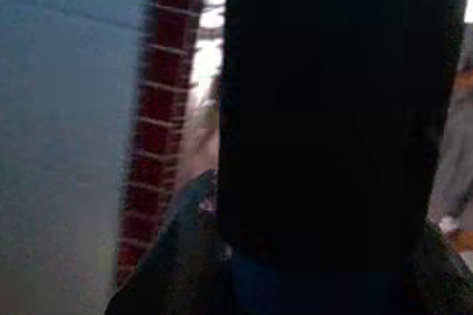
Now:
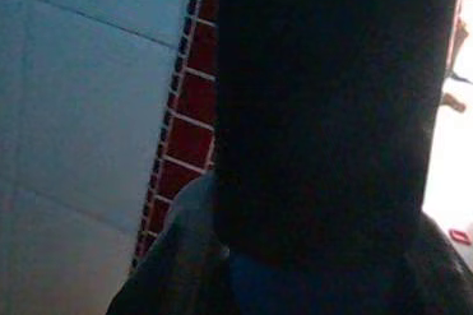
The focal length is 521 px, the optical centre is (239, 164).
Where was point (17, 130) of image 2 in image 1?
[16, 115]
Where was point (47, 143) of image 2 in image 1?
[43, 122]
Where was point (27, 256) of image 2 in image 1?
[31, 224]
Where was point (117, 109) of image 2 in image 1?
[101, 87]
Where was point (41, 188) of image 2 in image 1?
[40, 162]
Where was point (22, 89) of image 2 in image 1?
[18, 79]
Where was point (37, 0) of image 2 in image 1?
[28, 4]
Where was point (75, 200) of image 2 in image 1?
[70, 169]
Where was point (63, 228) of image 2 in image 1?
[61, 195]
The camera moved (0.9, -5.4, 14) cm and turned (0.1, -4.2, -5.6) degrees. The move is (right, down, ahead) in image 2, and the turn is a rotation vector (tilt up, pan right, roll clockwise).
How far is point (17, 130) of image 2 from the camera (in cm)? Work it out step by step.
Match in image 1: (16, 115)
Lens distortion: small
Without the rotation = (16, 115) rotated by (-0.1, 4.2, 5.6) degrees = (65, 98)
Disparity in x = 65 - 17 = 48 px
Pixels from centre = 65 - 239 = -174 px
Depth = (focal length * move right - pixels from centre * move ahead) / disparity = (521 * 0.9 - (-174) * 14) / 48 = (468.9 - (-2436)) / 48 = 2904.9 / 48 = 60.5 cm
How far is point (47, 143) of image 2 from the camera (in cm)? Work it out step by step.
Match in image 1: (43, 122)
Lens distortion: small
Without the rotation = (43, 122) rotated by (-0.1, 4.2, 5.6) degrees = (90, 107)
Disparity in x = 90 - 47 = 43 px
Pixels from centre = 90 - 239 = -149 px
Depth = (focal length * move right - pixels from centre * move ahead) / disparity = (521 * 0.9 - (-149) * 14) / 43 = (468.9 - (-2086)) / 43 = 2554.9 / 43 = 59.4 cm
